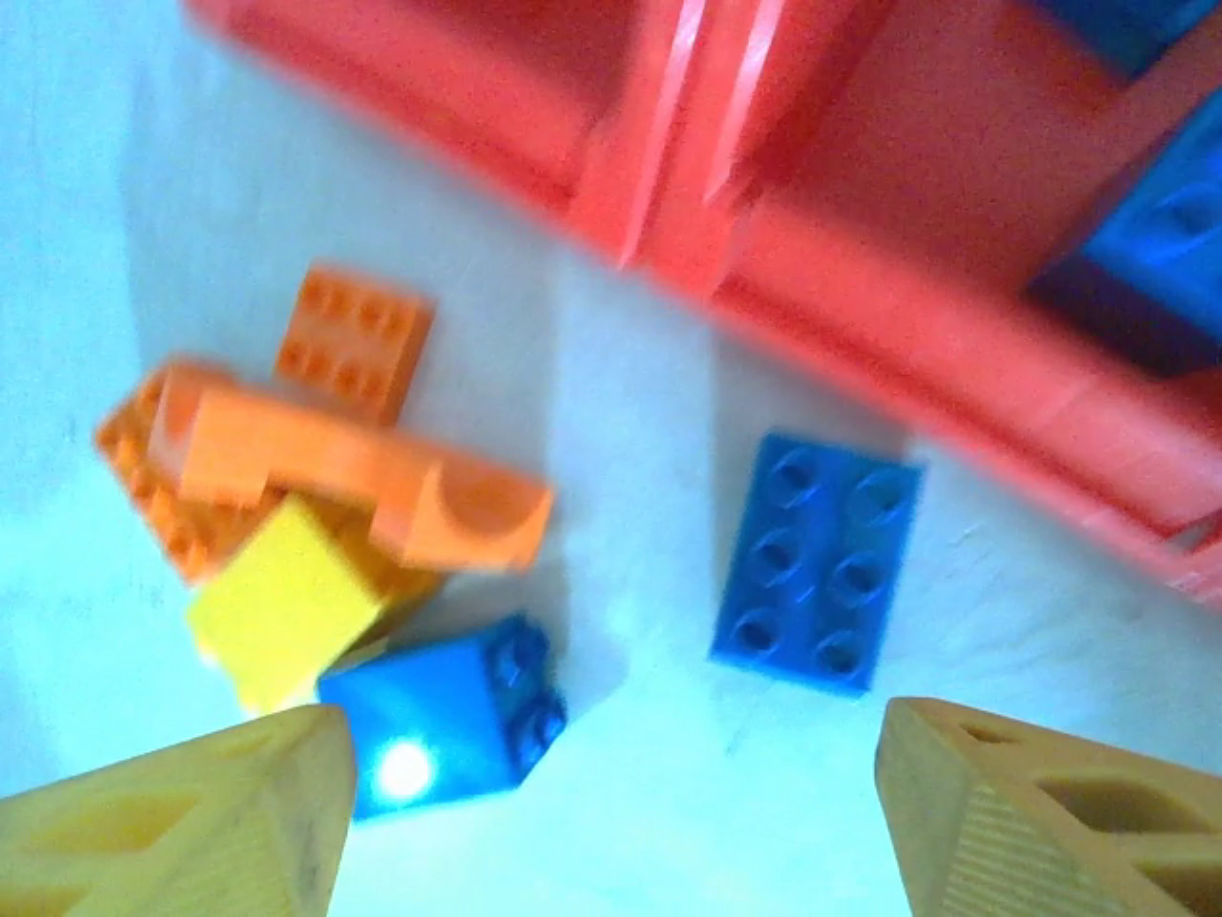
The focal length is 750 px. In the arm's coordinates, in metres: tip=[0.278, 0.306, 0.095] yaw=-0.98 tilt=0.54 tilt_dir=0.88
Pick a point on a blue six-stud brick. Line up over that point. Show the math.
Blue six-stud brick: pixel (820, 558)
Spot straight below the gripper: (674, 633)
Offset right in the picture ≈ 0.031 m
Offset up in the picture ≈ 0.019 m
Picture right, in the arm's axes = (cos(yaw), sin(yaw)) = (cos(-0.98), sin(-0.98)) = (0.557, -0.830)
Picture up, in the arm's axes = (-sin(yaw), cos(yaw)) = (0.830, 0.557)
Move = offset right × picture right + offset up × picture up = 0.031 × (0.557, -0.830) + 0.019 × (0.830, 0.557) = (0.033, -0.015) m
Target = tip + move = (0.278, 0.306) + (0.033, -0.015) = (0.311, 0.291) m
Length of the move = √(0.033² + (-0.015)²) = 0.036 m
Lined up to begin with (within 0.02 m)? 0.036 ≥ 0.02, so no
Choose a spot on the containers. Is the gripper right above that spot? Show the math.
Containers: pixel (898, 335)
Spot straight below the gripper: (674, 633)
Offset right in the picture ≈ 0.043 m
Offset up in the picture ≈ 0.058 m
Picture right, in the arm's axes = (cos(yaw), sin(yaw)) = (cos(-0.98), sin(-0.98)) = (0.557, -0.830)
Picture up, in the arm's axes = (-sin(yaw), cos(yaw)) = (0.830, 0.557)
Move = offset right × picture right + offset up × picture up = 0.043 × (0.557, -0.830) + 0.058 × (0.830, 0.557) = (0.072, -0.003) m
Target = tip + move = (0.278, 0.306) + (0.072, -0.003) = (0.350, 0.303) m
Length of the move = √(0.072² + (-0.003)²) = 0.072 m
Lined up (within 0.02 m)? 0.072 ≥ 0.02, so no
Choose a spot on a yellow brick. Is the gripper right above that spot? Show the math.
Yellow brick: pixel (285, 595)
Spot straight below the gripper: (674, 633)
Offset right in the picture ≈ -0.080 m
Offset up in the picture ≈ 0.012 m
Picture right, in the arm's axes = (cos(yaw), sin(yaw)) = (cos(-0.98), sin(-0.98)) = (0.557, -0.830)
Picture up, in the arm's axes = (-sin(yaw), cos(yaw)) = (0.830, 0.557)
Move = offset right × picture right + offset up × picture up = -0.080 × (0.557, -0.830) + 0.012 × (0.830, 0.557) = (-0.035, 0.073) m
Target = tip + move = (0.278, 0.306) + (-0.035, 0.073) = (0.243, 0.379) m
Length of the move = √((-0.035)² + 0.073²) = 0.081 m
Lined up (within 0.02 m)? 0.081 ≥ 0.02, so no
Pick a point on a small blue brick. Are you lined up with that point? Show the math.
Small blue brick: pixel (445, 711)
Spot straight below the gripper: (674, 633)
Offset right in the picture ≈ -0.044 m
Offset up in the picture ≈ -0.012 m
Picture right, in the arm's axes = (cos(yaw), sin(yaw)) = (cos(-0.98), sin(-0.98)) = (0.557, -0.830)
Picture up, in the arm's axes = (-sin(yaw), cos(yaw)) = (0.830, 0.557)
Move = offset right × picture right + offset up × picture up = -0.044 × (0.557, -0.830) + (-0.012) × (0.830, 0.557) = (-0.034, 0.030) m
Target = tip + move = (0.278, 0.306) + (-0.034, 0.030) = (0.244, 0.336) m
Length of the move = √((-0.034)² + 0.030²) = 0.045 m
Lined up (within 0.02 m)? 0.045 ≥ 0.02, so no
